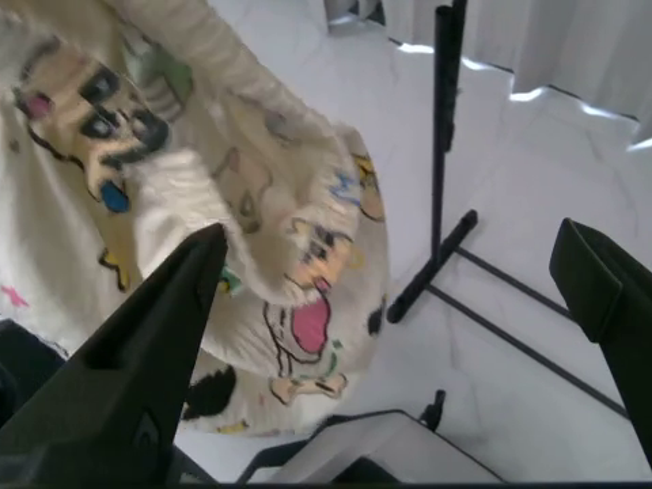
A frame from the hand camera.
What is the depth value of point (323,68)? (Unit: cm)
Close to 170.4cm.
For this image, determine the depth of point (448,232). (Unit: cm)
Approximately 126.2cm.
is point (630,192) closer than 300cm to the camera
Yep.
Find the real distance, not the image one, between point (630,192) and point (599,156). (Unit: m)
Around 0.145m, point to point.
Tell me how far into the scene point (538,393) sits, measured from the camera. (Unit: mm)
1007mm from the camera.
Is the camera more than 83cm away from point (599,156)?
Yep.
